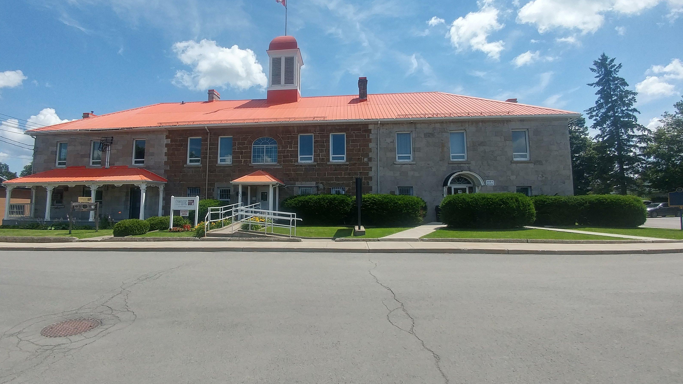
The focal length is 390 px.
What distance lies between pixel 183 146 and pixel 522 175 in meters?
21.2

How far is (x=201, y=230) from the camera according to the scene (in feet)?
50.8

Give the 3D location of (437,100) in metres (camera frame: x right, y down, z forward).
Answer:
(6.85, -6.55, 27.77)

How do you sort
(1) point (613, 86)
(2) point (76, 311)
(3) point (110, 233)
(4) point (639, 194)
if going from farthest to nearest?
(4) point (639, 194) > (1) point (613, 86) > (3) point (110, 233) > (2) point (76, 311)

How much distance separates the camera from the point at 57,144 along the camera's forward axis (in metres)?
25.2

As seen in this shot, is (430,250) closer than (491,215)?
Yes

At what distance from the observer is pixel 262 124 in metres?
23.9

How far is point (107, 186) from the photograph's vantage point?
24.2 m

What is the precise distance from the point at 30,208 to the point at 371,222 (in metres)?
23.0

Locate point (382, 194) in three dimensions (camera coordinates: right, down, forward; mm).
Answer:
(2177, 127, 20685)

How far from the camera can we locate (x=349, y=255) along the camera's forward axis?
1167 cm

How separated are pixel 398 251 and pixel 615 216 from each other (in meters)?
13.3

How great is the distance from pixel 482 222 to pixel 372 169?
26.2ft

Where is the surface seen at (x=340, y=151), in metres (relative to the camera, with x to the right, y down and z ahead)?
(-0.05, -2.56, 24.09)

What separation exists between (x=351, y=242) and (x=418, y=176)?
10.6 meters

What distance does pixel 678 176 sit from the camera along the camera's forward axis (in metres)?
45.4

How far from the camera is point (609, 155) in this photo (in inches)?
1645

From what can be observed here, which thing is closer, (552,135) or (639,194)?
(552,135)

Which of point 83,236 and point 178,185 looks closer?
point 83,236

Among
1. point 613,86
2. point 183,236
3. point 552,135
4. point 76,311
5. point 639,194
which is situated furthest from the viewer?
point 639,194

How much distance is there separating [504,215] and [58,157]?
27.8 m

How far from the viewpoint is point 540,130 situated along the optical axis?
77.7 ft

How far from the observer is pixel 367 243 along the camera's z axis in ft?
45.8
